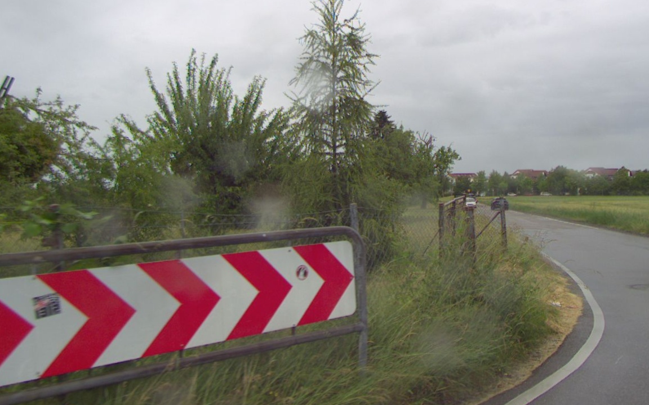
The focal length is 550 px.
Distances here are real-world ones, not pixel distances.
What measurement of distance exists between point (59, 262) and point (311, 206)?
7776 millimetres

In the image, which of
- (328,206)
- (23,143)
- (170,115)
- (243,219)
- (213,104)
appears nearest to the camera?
(328,206)

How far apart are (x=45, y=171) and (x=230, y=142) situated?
6729 millimetres

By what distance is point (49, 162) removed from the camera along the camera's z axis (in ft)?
39.2

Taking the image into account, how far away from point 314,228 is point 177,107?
10.2 m

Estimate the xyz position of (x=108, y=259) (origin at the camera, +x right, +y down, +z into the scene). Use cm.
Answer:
(-119, 30, 306)

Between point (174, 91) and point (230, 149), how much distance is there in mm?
2635

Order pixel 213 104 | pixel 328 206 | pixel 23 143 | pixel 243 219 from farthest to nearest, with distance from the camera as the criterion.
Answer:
pixel 243 219
pixel 213 104
pixel 23 143
pixel 328 206

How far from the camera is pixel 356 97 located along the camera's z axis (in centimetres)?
1102

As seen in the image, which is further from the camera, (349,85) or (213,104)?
(213,104)

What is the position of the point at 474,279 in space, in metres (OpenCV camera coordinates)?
(1.53, 0.76, 5.67)

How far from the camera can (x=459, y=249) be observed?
5913mm

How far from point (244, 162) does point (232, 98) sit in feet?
11.9

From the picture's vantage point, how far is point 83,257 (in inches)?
117

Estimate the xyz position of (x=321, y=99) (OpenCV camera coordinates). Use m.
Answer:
(-0.06, -1.97, 10.98)

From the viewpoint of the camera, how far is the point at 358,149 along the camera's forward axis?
36.1 ft

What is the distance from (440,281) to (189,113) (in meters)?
16.6

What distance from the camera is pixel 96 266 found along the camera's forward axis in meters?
3.06

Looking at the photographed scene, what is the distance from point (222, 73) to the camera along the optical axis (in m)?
19.6

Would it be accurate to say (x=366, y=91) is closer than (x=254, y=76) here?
Yes

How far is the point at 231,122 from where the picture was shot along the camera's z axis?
63.4 ft

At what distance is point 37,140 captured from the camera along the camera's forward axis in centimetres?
1181
